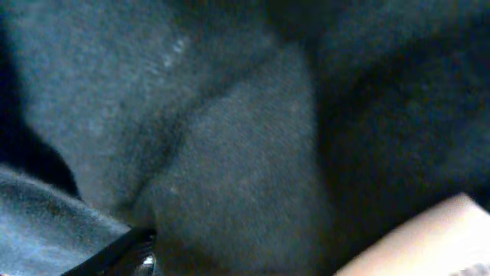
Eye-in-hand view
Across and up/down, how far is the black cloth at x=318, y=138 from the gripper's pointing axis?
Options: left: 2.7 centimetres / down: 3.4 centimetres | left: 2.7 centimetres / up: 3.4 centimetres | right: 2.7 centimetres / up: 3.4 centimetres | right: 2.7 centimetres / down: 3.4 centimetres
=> right: 2.7 centimetres / up: 3.4 centimetres
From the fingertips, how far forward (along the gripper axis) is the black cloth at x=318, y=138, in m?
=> 0.008 metres
